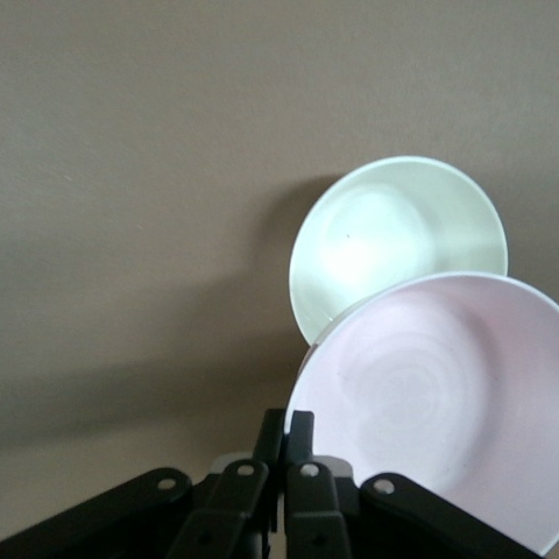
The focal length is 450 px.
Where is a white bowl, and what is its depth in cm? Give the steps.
Position in the image: (389, 239)
Endpoints: (289, 272), (489, 200)
Size in pixels = √((489 − 289)² + (272 − 200)²) = 213 px
Actual size ≈ 11.2 cm
Depth = focal length × actual size / size in pixels = 450 × 11.2 / 213 = 23.7 cm
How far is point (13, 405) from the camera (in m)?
0.241
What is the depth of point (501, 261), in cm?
24.7
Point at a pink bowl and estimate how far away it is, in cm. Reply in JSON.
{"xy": [459, 402], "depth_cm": 19.2}
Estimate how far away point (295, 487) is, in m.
0.111
